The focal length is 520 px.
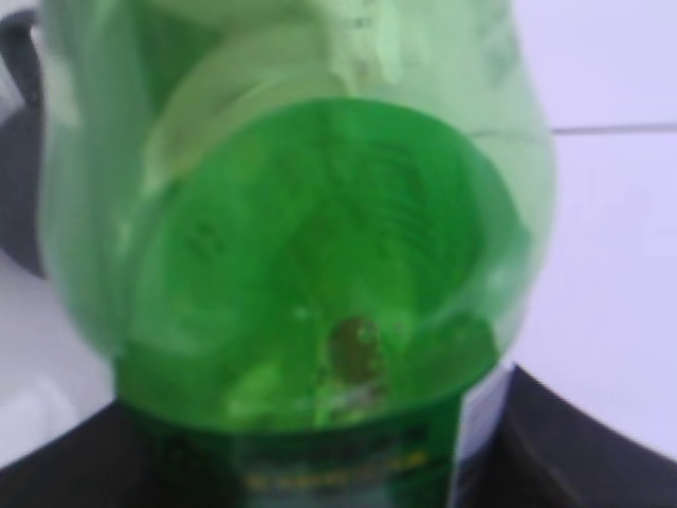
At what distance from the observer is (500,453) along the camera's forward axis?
0.067 m

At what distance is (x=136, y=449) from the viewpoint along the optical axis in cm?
6.6

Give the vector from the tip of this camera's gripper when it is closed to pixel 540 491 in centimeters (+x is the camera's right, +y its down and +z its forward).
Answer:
(2.2, 0.2, -6.5)

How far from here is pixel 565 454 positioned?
0.212 feet

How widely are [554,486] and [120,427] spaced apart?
5.6cm

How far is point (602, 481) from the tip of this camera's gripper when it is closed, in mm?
70

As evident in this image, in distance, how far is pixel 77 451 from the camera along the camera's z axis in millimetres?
66

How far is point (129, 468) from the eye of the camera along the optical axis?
0.062 meters

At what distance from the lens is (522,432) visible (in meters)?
0.070

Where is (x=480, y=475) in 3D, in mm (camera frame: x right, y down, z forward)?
(20, 35, 77)

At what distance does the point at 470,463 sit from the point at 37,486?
2.36 inches

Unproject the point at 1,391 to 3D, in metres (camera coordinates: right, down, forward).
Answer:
(-0.173, 0.080, 0.266)

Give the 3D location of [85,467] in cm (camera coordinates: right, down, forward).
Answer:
(-3.0, 2.8, 6.2)

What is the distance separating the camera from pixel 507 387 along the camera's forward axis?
84 mm

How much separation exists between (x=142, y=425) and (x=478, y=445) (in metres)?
0.048

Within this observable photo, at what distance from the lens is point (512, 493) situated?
6.3 centimetres

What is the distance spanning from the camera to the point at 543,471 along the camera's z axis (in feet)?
0.198

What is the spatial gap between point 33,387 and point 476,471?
276 millimetres
